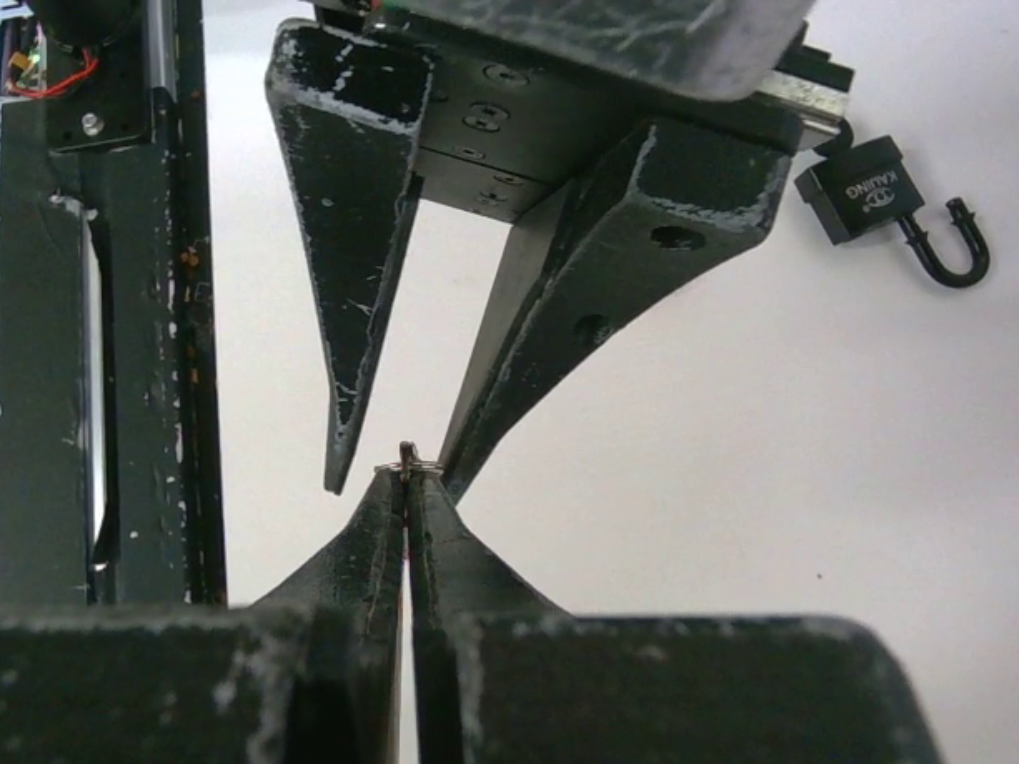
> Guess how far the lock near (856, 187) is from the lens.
It's about 414 mm away.
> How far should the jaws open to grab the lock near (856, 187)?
Best guess: 55 mm.
